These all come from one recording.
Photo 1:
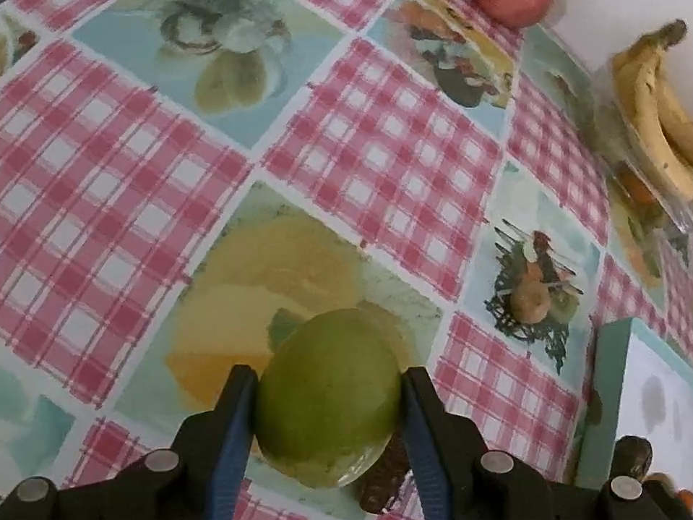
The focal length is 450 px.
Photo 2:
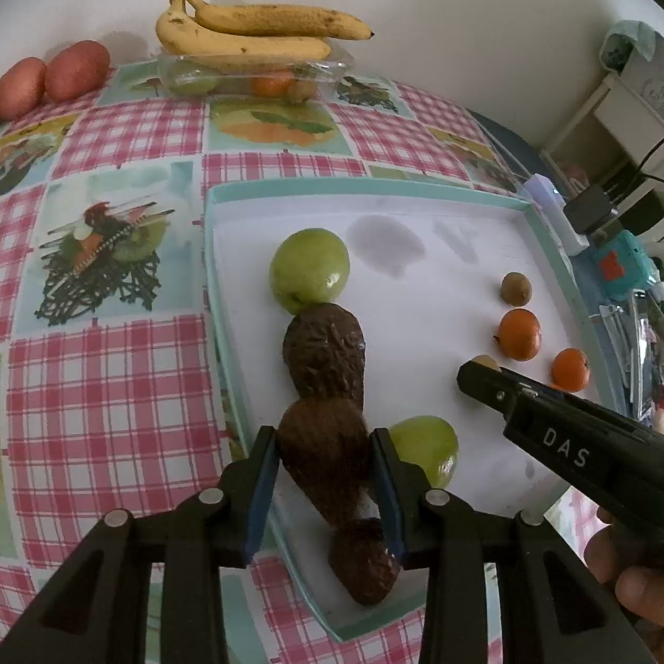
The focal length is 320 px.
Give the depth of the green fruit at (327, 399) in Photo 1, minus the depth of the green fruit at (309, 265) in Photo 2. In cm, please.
-3.9 cm

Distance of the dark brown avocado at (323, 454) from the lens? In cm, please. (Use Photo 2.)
10.4 cm

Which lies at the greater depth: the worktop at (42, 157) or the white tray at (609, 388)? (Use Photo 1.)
The white tray

